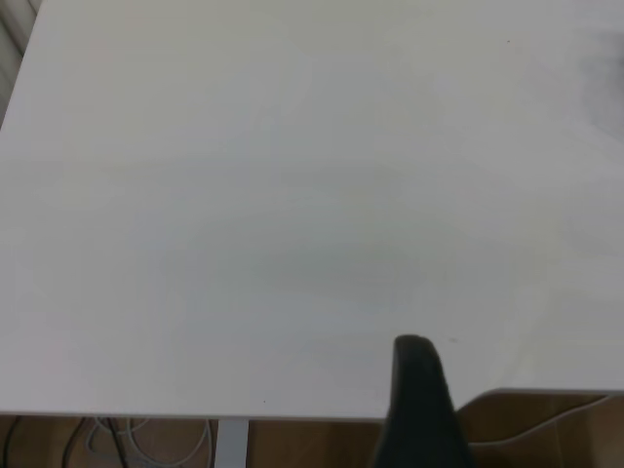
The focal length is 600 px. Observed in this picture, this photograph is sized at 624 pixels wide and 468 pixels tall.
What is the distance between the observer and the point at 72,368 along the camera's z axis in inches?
18.36

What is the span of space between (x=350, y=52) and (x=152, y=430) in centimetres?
102.4

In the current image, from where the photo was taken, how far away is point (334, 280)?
0.492 metres

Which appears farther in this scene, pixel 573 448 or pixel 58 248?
pixel 573 448

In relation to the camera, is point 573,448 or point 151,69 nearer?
point 151,69

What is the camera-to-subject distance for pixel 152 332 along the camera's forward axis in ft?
1.565

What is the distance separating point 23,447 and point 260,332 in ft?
3.668

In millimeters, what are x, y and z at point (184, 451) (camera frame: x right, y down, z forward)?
(-289, 456, 1299)

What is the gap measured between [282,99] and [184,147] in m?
0.104

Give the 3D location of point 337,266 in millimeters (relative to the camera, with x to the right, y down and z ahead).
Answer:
(16, 21, 498)

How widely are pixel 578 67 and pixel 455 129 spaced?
0.141 meters

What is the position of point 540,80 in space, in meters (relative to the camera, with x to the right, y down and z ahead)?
(0.212, -0.154, 0.575)

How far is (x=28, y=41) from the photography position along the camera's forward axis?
24.98 inches

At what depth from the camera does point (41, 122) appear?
0.569 metres

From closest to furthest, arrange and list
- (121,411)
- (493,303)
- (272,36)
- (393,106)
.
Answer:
1. (121,411)
2. (493,303)
3. (393,106)
4. (272,36)

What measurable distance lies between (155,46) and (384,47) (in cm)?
23.0

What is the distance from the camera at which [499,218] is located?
513mm

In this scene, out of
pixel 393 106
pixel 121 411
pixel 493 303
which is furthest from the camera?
pixel 393 106

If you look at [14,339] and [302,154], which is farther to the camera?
[302,154]

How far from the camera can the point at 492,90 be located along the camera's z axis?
1.877ft

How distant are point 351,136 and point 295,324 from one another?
188 millimetres

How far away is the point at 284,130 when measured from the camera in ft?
1.833

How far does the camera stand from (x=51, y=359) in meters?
0.470
